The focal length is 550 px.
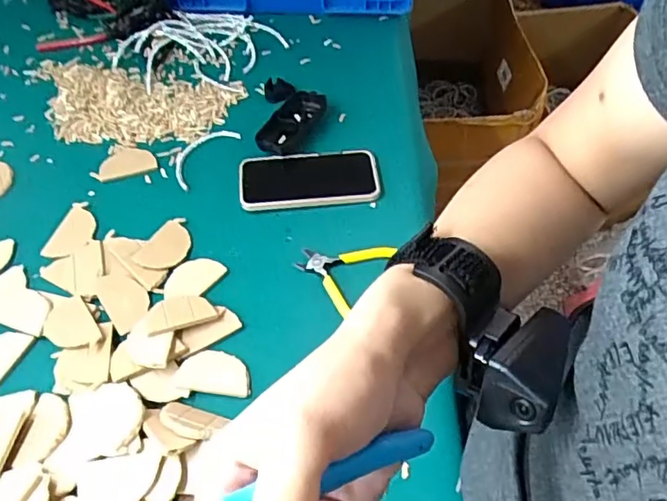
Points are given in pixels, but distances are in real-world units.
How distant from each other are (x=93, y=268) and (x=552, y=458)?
49.3 cm

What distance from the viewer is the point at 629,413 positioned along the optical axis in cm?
19.9

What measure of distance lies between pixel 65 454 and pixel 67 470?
1.5cm

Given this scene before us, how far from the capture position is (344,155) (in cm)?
68.1

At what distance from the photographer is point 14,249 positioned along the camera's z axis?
617 mm

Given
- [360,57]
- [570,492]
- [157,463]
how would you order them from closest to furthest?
[570,492], [157,463], [360,57]

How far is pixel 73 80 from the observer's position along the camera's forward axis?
30.18 inches

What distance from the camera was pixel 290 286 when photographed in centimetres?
58.6

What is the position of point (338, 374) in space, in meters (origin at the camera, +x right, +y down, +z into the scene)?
(0.002, 0.043, 0.192)

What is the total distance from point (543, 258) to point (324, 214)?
0.37m

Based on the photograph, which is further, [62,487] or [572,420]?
[62,487]

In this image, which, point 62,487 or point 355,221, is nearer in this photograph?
point 62,487

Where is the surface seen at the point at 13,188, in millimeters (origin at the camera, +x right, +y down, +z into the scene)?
(-387, -75, 668)

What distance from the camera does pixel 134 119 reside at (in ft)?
2.38

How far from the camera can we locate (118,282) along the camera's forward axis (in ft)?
1.89

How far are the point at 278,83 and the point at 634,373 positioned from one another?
0.65 m

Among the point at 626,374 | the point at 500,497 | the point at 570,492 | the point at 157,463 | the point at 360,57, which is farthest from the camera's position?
the point at 360,57

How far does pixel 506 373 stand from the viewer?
0.23 metres

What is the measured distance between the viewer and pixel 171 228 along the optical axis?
61.7cm

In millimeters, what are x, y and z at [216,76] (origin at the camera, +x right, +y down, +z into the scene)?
(-165, -246, 782)

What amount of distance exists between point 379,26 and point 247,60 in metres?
0.21

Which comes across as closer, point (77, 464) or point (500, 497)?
point (500, 497)

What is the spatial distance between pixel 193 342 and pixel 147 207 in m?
0.19
